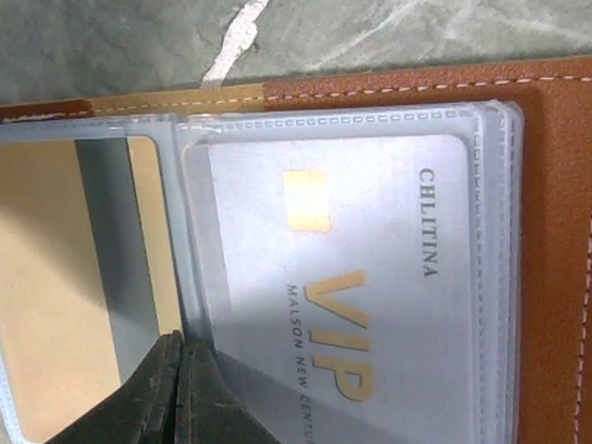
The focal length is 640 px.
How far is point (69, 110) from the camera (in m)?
0.15
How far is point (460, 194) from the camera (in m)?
0.10
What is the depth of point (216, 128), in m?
0.12
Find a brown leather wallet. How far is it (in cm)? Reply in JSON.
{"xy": [576, 93], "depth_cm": 9.3}
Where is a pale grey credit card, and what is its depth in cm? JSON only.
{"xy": [334, 229], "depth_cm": 11.7}
